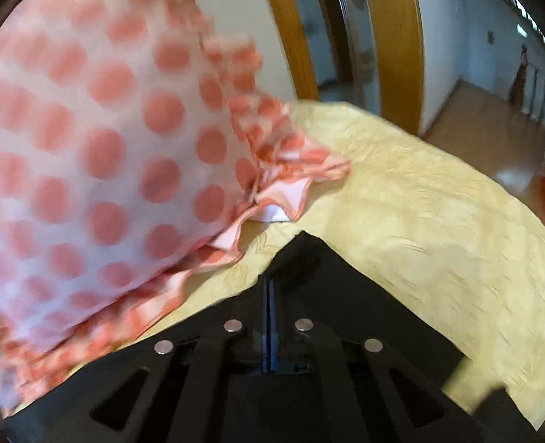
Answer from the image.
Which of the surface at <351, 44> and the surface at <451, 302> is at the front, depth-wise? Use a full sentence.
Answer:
For the surface at <351, 44> versus the surface at <451, 302>, closer to the camera is the surface at <451, 302>.
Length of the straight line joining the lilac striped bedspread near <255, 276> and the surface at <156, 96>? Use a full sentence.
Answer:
I don't see the lilac striped bedspread anywhere in the frame.
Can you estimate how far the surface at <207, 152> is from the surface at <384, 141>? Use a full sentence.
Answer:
Measured in 3D, the distance from the surface at <384, 141> to the surface at <207, 152> is 6.1 inches.
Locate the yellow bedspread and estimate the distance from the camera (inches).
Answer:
<432, 244>, 4.5 inches
